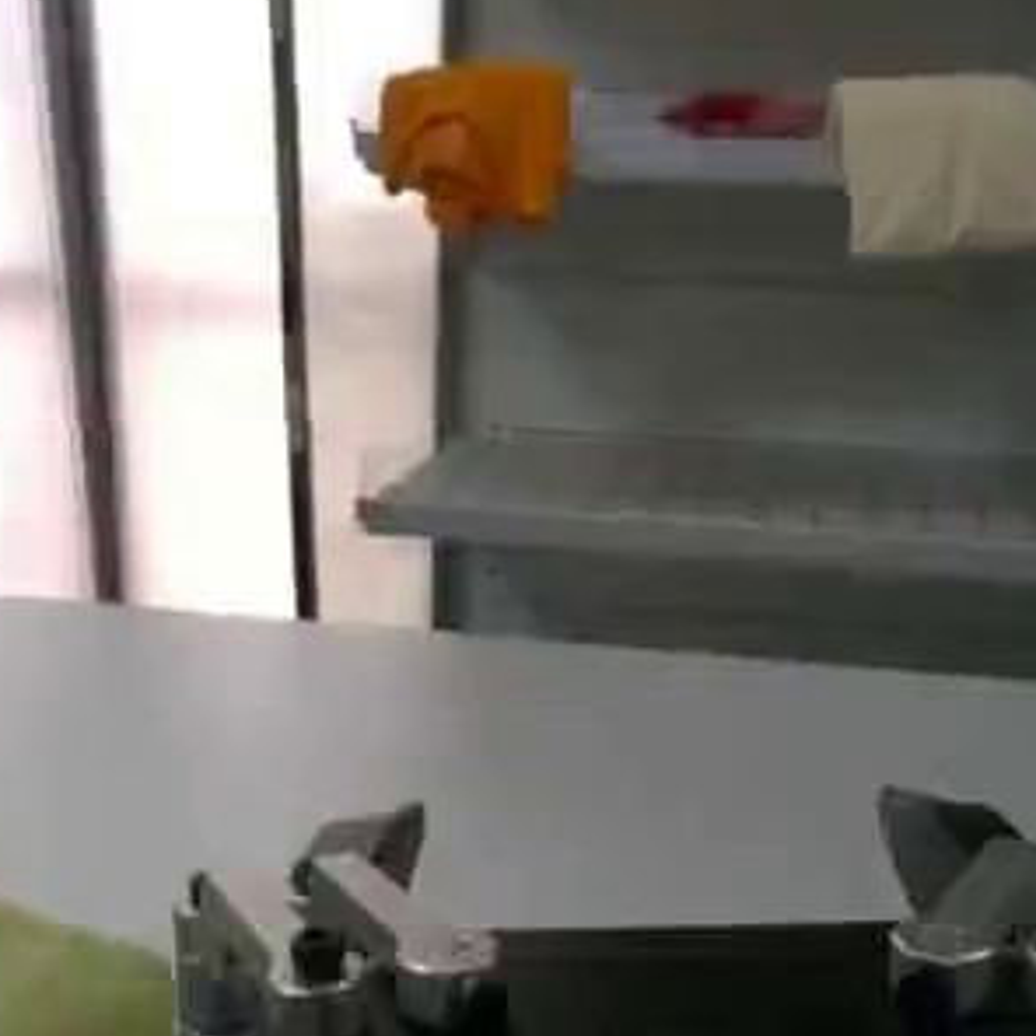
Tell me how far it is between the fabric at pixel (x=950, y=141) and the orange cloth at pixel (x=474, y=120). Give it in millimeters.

436 millimeters.

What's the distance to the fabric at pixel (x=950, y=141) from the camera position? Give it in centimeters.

103.3 centimeters.

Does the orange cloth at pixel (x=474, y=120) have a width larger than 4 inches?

Yes.

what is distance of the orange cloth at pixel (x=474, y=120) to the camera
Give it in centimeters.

108.1 centimeters.

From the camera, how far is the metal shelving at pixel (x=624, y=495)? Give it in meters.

1.254 meters.

